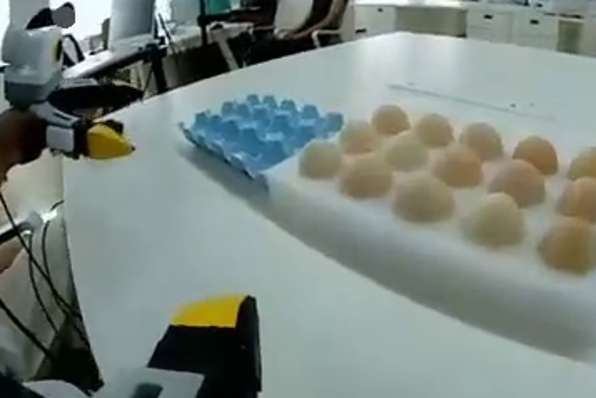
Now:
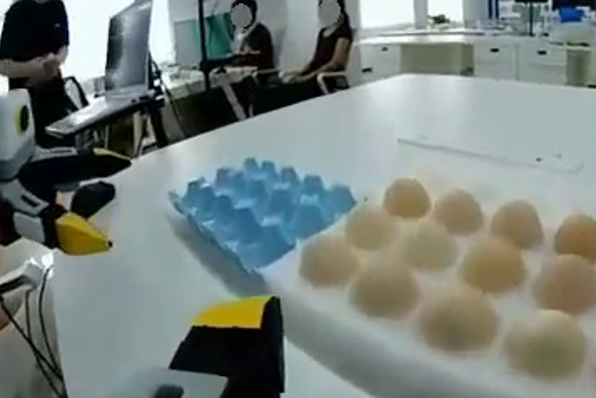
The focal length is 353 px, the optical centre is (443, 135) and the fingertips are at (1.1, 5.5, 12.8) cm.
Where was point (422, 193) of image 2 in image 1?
[404, 116]
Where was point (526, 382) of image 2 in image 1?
[478, 251]
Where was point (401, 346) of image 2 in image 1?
[377, 219]
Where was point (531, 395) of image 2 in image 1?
[482, 261]
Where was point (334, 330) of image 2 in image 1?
[323, 209]
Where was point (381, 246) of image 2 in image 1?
[366, 152]
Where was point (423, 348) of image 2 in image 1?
[395, 221]
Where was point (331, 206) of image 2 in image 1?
[325, 127]
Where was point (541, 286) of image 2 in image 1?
[497, 184]
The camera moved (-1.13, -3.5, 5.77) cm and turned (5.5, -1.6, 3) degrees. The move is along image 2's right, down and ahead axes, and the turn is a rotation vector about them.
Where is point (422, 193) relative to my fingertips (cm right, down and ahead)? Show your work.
In image 1: (404, 116)
Lens distortion: small
Without the rotation = (404, 116) rotated by (-5.5, 1.6, -3) degrees = (414, 152)
Parallax in y = 152 - 193 = -41 px
Pixels from centre = 152 - 135 = 17 px
Depth = (focal length · move down - pixels from centre · move ahead) / parallax = (353 · (-3.5) - 17 · 5.77) / (-41) = (-1235.5 - 98.09) / (-41) = -1333.59 / (-41) = 32.5 cm
Right of the camera = (x - centre x) · depth / focal length = (422 - 443) · 32.5 / 353 = -1.9 cm
Down from the camera = (y - centre y) · depth / focal length = (193 - 135) · 32.5 / 353 = 5.3 cm
From the fingertips = (right, down, depth) - fingertips = (-1.9, 5.3, 32.5) - (1.1, 5.5, 12.8) = (-3.0, -0.2, 19.7) cm
Is that point where the fingertips would close? no
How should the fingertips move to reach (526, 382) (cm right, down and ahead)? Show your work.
In image 1: (478, 251)
Lens distortion: too large to triangulate
Depth ≈ 14.4 cm
Right of the camera ≈ 4.2 cm
Down from the camera ≈ 12.5 cm
From the fingertips = (right, down, depth) - fingertips = (4.2, 12.5, 14.4) - (1.1, 5.5, 12.8) = (3.1, 7.0, 1.6) cm
Is that point where the fingertips would close? no
